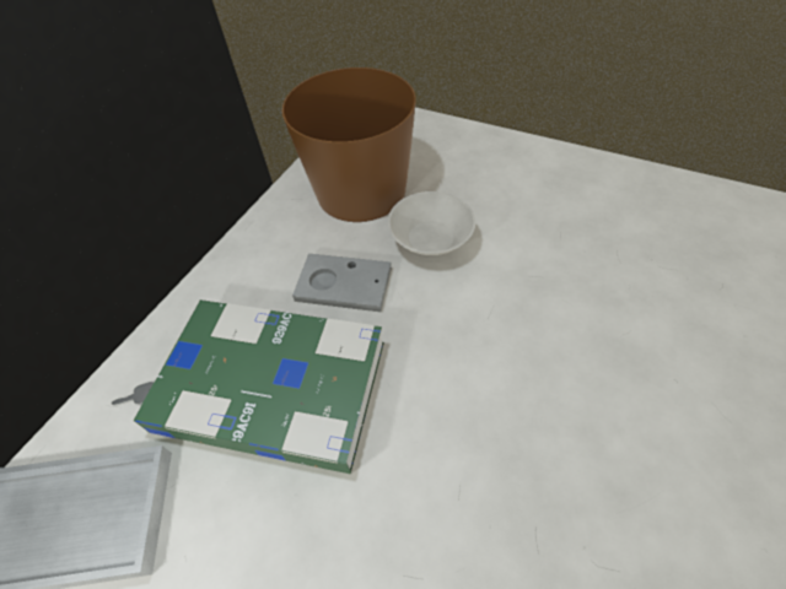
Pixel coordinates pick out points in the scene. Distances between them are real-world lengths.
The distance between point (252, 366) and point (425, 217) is 31 centimetres.
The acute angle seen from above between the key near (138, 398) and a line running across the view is 18 degrees.
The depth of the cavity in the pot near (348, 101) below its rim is 14 centimetres.
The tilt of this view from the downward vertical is 37 degrees.
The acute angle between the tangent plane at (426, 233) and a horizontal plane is 0 degrees.
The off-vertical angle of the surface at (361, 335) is 90 degrees.
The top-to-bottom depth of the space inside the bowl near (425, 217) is 3 centimetres.
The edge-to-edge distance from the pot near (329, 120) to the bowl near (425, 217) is 2 centimetres.
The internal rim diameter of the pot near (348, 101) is 17 centimetres.
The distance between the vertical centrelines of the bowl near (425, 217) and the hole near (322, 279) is 16 centimetres.
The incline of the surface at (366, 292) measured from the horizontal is 0 degrees.
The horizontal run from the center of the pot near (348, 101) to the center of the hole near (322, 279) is 18 centimetres.
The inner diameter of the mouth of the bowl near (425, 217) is 11 centimetres.
